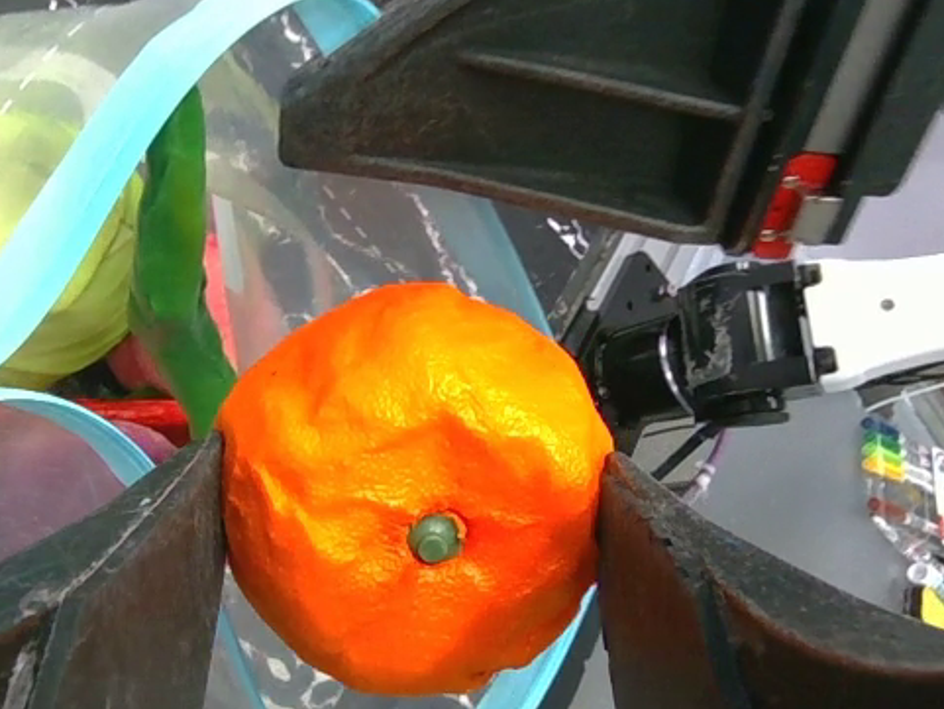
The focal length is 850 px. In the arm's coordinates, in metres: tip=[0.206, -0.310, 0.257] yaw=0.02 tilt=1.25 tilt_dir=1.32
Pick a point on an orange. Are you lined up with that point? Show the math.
Orange: pixel (417, 438)
Where the gripper would land if lowered vertically: (411, 466)
Offset right in the image ~ -0.014 m
Offset up in the image ~ 0.000 m
Image right, in the arm's axes = (cos(yaw), sin(yaw)) = (cos(0.02), sin(0.02)) = (1.000, 0.020)
Image up, in the arm's axes = (-sin(yaw), cos(yaw)) = (-0.020, 1.000)
Move = offset right * image right + offset up * image up = -0.014 * (1.000, 0.020) + 0.000 * (-0.020, 1.000) = (-0.014, 0.000) m
Target = tip + move = (0.206, -0.310) + (-0.014, 0.000) = (0.192, -0.310) m
Length of the move = sqrt((-0.014)**2 + 0.000**2) = 0.014 m
Lined up (within 0.02 m)? 0.014 < 0.02, so yes
